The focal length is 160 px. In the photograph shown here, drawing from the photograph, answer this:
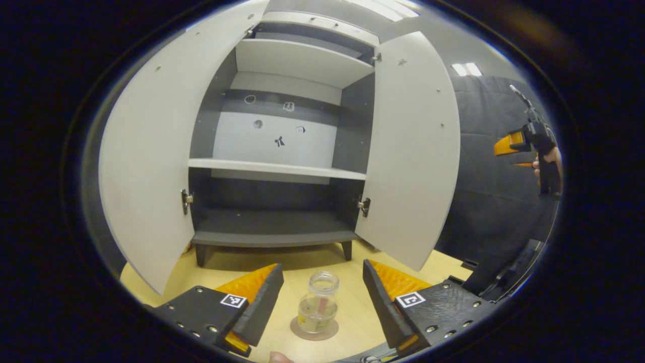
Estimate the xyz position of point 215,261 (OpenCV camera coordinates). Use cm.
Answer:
(-34.2, 27.9, 37.8)

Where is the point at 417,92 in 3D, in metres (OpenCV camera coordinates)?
(0.236, -0.258, 0.281)

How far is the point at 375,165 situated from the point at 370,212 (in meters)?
0.153

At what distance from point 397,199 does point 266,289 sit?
0.349 meters

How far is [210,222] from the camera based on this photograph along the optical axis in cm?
40.6

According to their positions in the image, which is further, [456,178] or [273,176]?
[273,176]

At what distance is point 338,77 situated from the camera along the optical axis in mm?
554

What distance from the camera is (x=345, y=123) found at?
0.632 m

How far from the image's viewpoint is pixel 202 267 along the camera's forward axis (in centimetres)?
32.1

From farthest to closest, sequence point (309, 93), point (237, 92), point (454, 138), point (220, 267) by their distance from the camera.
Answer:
point (309, 93)
point (237, 92)
point (220, 267)
point (454, 138)

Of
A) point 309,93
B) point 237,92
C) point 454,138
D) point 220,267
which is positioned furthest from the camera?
point 309,93

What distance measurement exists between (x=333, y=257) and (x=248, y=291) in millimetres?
525

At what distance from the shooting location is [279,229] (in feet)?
1.554

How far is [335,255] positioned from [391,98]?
63.7 cm

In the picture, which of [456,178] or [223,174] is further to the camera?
[223,174]

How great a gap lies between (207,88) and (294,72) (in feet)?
1.368

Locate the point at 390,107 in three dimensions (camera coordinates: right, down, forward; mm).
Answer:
(194, -247, 378)

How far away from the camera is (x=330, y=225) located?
54.6 cm

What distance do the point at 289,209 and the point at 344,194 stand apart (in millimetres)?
235

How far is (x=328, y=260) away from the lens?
524mm

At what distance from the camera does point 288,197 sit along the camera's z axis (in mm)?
663

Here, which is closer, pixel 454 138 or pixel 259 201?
pixel 454 138

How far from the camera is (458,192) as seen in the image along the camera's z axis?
0.807 m
